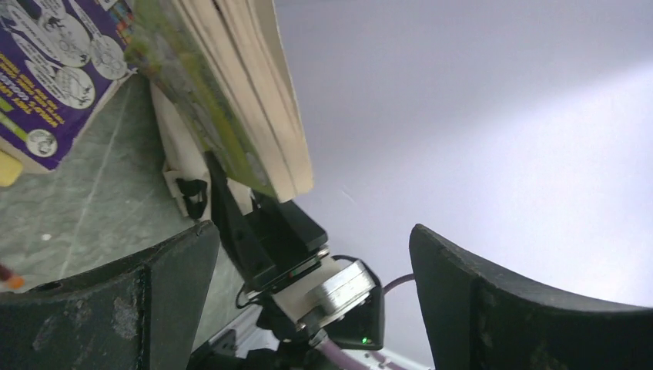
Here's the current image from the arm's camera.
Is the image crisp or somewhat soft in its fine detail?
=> Somewhat soft
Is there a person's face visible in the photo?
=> No, none is visible.
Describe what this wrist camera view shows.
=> Two dark gripper fingers reach in from the lower part of the view. Between and beyond them are black and white plugs or adapters with cables, next to a plain pale wall. At the upper left, a thick book or stack of pages and a purple printed item rest on or above a grey-green surface.
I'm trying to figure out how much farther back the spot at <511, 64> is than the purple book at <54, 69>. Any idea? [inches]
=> 16.4 inches
